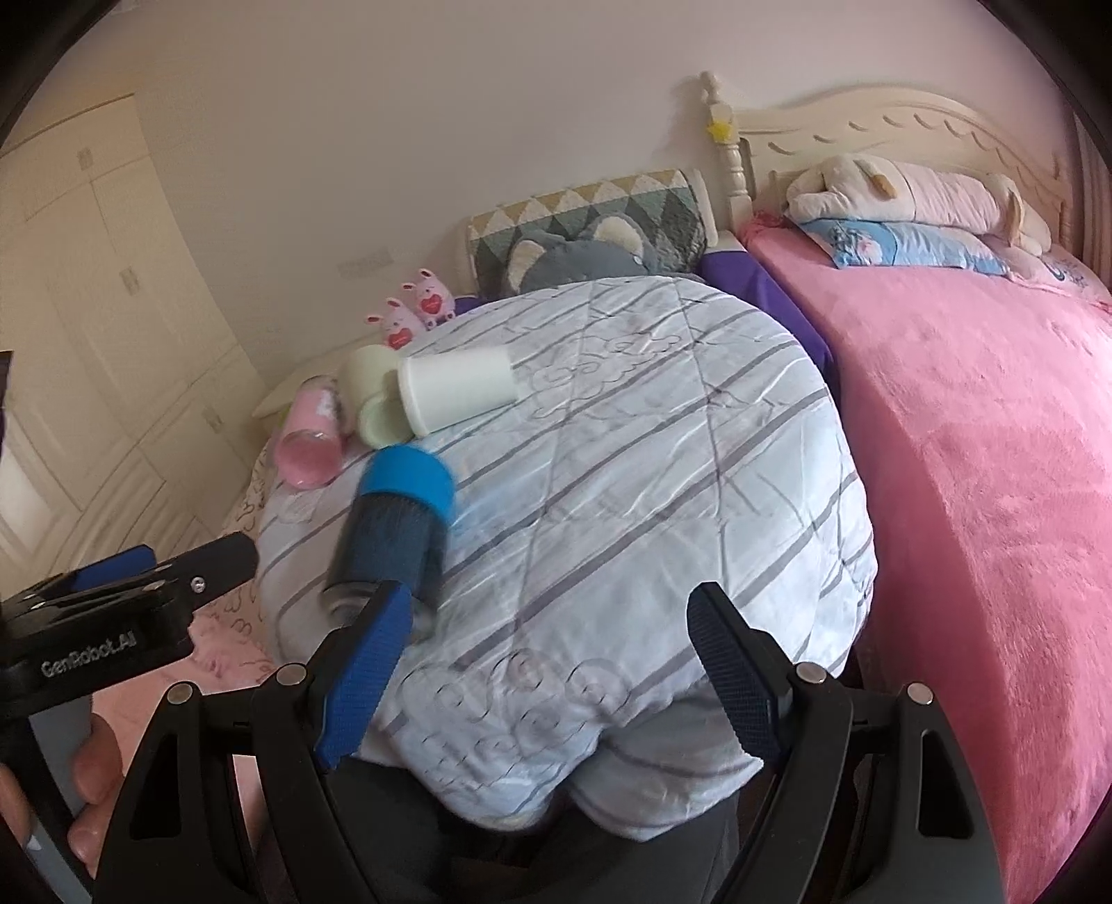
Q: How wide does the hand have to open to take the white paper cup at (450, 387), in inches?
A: 2.4 in
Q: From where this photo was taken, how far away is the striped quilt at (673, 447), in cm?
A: 27.1 cm
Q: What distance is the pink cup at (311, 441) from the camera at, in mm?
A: 352 mm
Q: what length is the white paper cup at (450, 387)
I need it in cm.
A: 9.5 cm
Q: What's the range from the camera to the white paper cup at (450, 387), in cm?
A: 34.3 cm
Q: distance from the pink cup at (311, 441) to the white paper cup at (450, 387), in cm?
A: 14.3 cm
